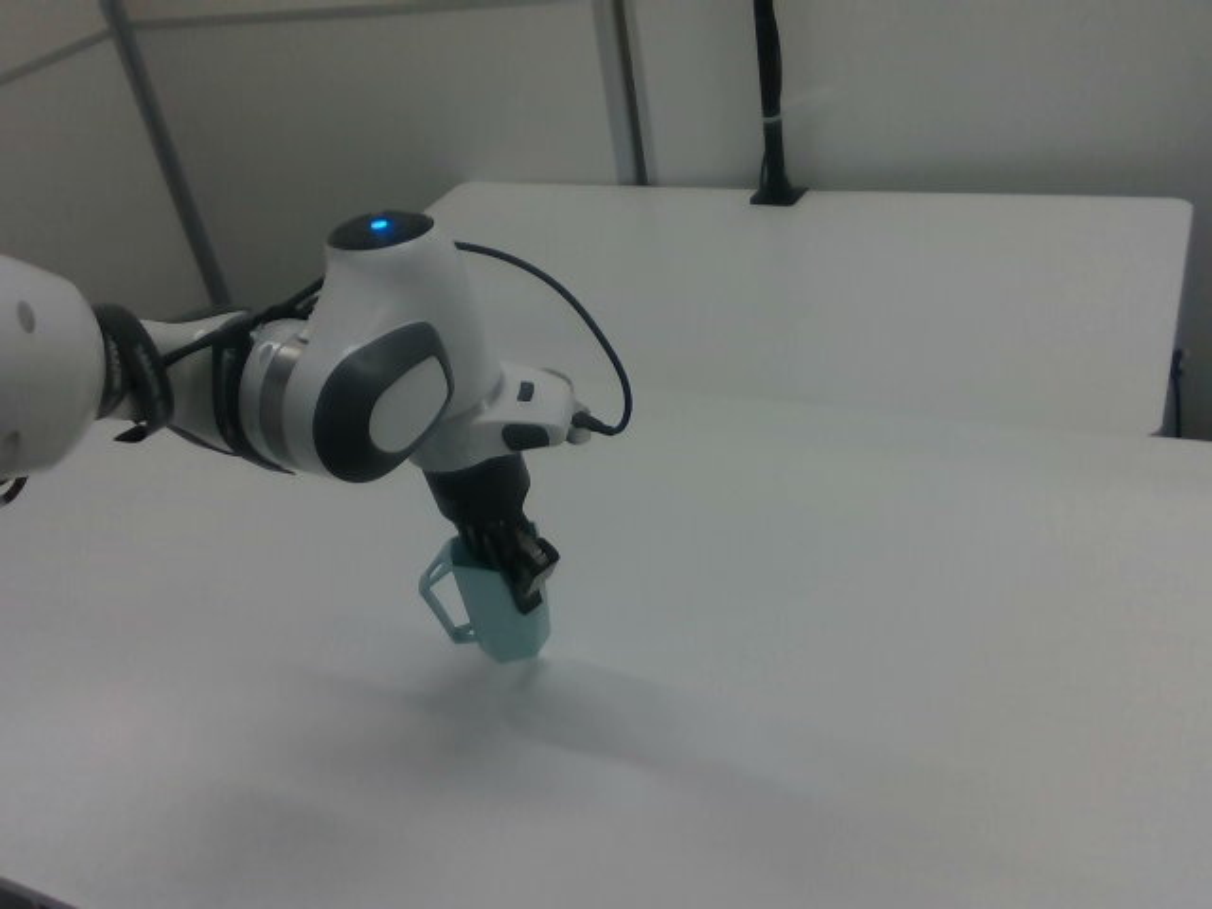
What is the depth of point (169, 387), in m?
0.714
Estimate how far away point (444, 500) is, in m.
0.845
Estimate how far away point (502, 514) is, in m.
0.852
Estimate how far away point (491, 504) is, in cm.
84.2
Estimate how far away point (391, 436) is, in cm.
70.5
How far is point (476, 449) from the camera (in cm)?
80.0
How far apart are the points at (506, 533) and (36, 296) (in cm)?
41.3
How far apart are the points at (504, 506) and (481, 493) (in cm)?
2.4
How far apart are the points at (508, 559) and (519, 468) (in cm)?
8.8
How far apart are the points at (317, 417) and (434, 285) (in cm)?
11.8
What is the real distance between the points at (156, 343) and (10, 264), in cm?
18.5
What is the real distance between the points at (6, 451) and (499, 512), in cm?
39.1
